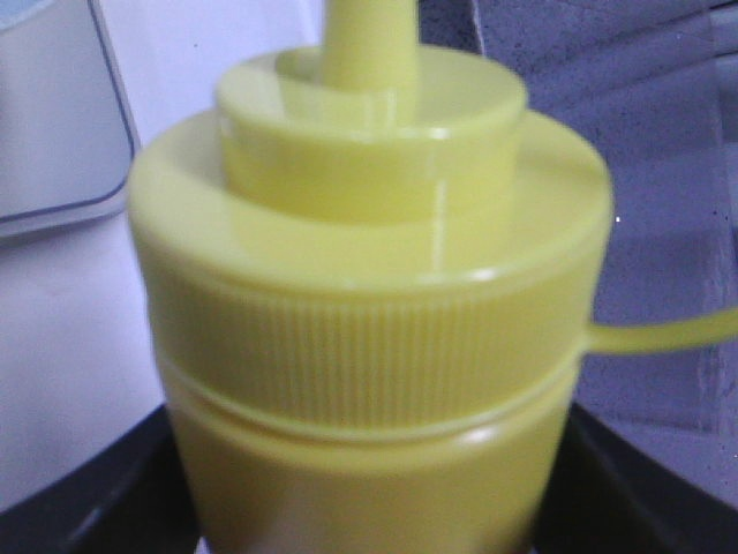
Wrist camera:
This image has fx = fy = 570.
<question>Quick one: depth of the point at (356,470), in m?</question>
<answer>0.064 meters</answer>
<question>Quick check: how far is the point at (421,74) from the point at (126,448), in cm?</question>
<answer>6.3 centimeters</answer>
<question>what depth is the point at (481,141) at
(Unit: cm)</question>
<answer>6.4 centimeters</answer>
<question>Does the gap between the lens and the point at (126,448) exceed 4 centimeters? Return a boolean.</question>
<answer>True</answer>
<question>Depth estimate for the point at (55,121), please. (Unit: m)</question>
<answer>0.184 meters</answer>
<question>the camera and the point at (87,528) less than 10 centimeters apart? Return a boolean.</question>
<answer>True</answer>
